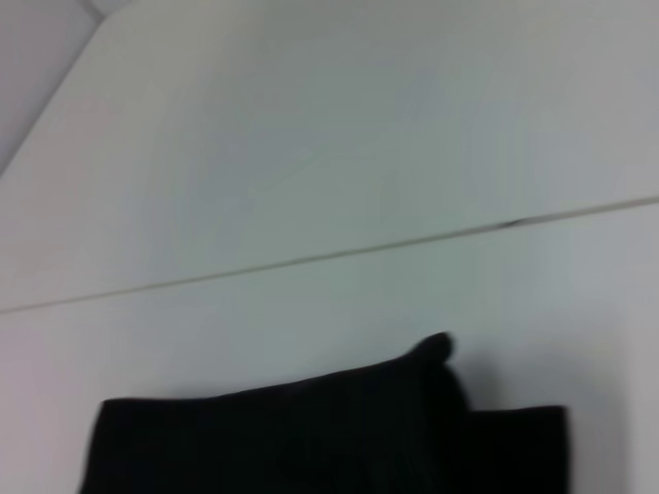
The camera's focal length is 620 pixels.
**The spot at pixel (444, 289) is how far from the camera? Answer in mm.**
Looks like 343 mm.

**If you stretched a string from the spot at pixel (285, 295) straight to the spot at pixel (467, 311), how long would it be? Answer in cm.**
I get 13.0 cm.

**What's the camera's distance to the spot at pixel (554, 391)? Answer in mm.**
It's about 278 mm away.

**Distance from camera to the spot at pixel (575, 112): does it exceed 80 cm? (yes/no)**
no

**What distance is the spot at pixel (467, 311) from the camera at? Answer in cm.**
About 32.7 cm.

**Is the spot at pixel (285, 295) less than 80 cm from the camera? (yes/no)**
yes

